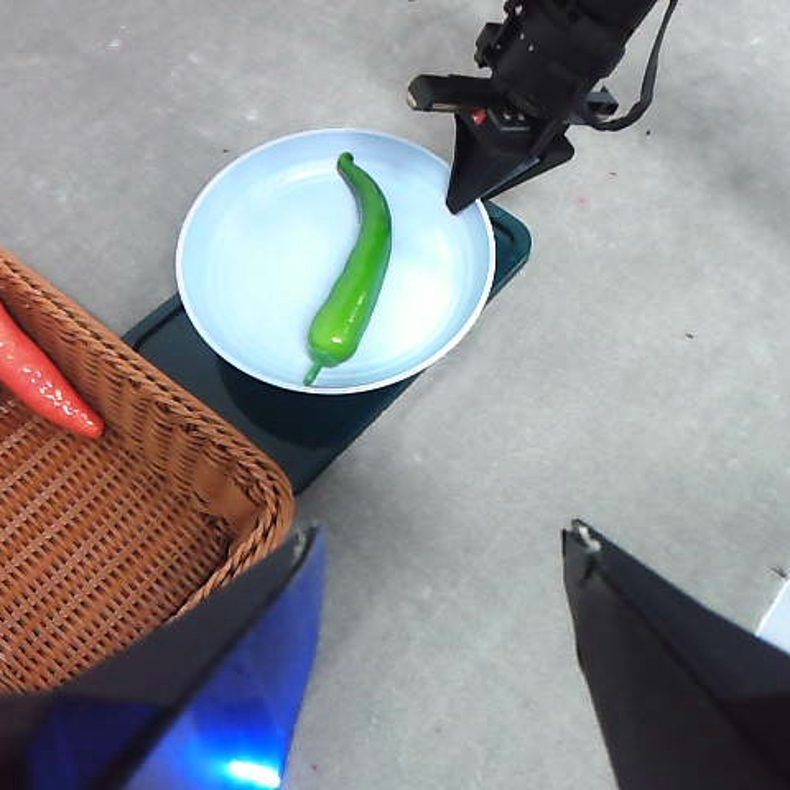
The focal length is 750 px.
Input: Gripper fingertips — closer to the plate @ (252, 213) or the pepper?
Output: the pepper
